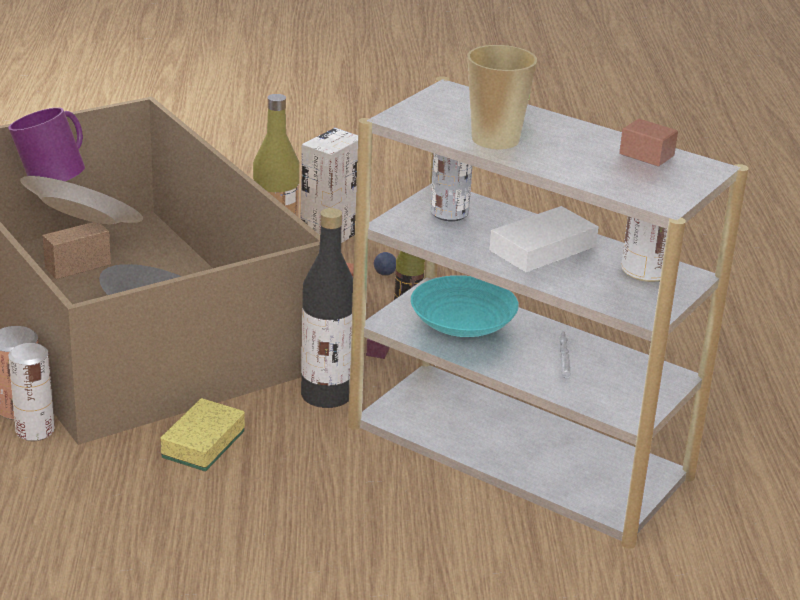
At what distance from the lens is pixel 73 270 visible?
8.485ft

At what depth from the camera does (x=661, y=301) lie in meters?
1.859

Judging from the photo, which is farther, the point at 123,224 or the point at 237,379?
the point at 123,224

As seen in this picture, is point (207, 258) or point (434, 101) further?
point (207, 258)

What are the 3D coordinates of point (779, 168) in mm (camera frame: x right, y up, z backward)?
(747, 259, -3084)

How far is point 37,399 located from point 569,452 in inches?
29.18

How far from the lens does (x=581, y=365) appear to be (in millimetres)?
2109

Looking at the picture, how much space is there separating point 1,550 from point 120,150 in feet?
3.016

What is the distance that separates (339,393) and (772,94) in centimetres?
155.5

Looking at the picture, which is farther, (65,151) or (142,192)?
(142,192)

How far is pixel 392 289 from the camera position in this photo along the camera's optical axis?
102.44 inches

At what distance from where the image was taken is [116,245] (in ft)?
8.805

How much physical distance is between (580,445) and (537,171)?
1.582 feet

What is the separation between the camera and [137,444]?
2194mm

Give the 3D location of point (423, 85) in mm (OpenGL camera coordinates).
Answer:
(50, 461, -3367)

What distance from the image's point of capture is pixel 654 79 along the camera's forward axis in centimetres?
345.7

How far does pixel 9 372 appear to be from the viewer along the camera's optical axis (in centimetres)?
218.5
